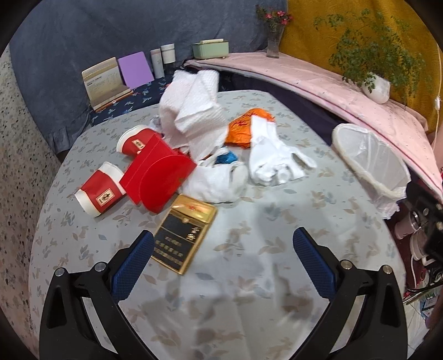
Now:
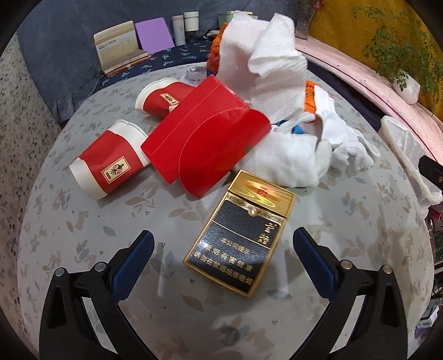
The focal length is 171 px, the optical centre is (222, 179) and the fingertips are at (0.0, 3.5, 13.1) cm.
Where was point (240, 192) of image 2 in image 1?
[178, 208]
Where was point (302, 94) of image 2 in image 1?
[224, 132]
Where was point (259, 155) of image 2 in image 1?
[191, 183]
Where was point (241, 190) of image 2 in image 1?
[179, 207]
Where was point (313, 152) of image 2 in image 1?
[227, 177]
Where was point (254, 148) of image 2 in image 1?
[188, 178]
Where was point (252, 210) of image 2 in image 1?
[185, 219]
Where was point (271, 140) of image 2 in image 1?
[197, 172]
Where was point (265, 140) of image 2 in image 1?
[194, 172]
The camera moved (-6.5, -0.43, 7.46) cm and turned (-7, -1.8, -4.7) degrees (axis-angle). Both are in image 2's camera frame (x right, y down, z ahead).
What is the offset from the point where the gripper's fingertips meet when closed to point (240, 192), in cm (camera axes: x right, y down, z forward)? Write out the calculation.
Match in image 1: (178, 208)
Lens distortion: small
With the camera's turn undone = (178, 208) rotated by (7, 1.8, 4.7) degrees = (183, 183)
Shift in x = 183 - 240 = -57 px
Pixels from centre = 183 - 222 = -39 px
Depth = (focal length × move right - pixels from centre × move ahead) / shift = (171 × (-6.5) - (-39) × 7.46) / (-57) = (-1111.5 - (-290.94)) / (-57) = -820.56 / (-57) = 14.4 cm
Right of the camera = (x - centre x) × depth / focal length = (240 - 222) × 14.4 / 171 = 1.5 cm
Down from the camera = (y - centre y) × depth / focal length = (192 - 179) × 14.4 / 171 = 1.1 cm
Offset = (right, down, depth) - fingertips = (1.5, 1.1, 14.4) - (0.0, 3.5, 13.1) = (1.5, -2.4, 1.3) cm
Between the fingers? no
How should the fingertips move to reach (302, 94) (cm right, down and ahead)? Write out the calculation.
Match in image 1: (224, 132)
Lens distortion: too large to triangulate
Depth by eye ≈ 14.5 cm
Right of the camera ≈ 8.2 cm
Down from the camera ≈ -8.7 cm
Offset = (right, down, depth) - fingertips = (8.2, -8.7, 14.5) - (0.0, 3.5, 13.1) = (8.2, -12.2, 1.4) cm
Between the fingers? no
